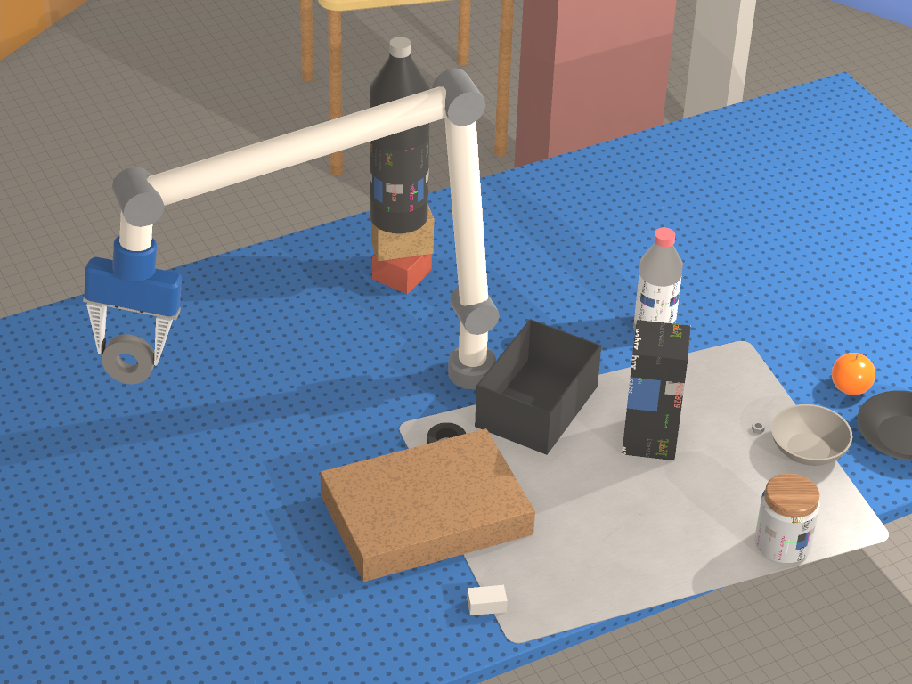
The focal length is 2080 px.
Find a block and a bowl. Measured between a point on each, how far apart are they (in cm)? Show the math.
Block: pixel (486, 599), depth ≈ 270.8 cm
Bowl: pixel (811, 434), depth ≈ 298.6 cm
Difference in the image plane ≈ 51.3 cm
Depth difference = 298.6 - 270.8 = 27.8 cm
Distance = √(difference in the image plane² + depth difference²) = √(51.3² + 27.8²) = 58.3 cm
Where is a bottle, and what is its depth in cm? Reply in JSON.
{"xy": [399, 150], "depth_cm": 302.9}
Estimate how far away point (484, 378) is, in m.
2.944
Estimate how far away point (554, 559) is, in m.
2.794
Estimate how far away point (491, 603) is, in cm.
270.6
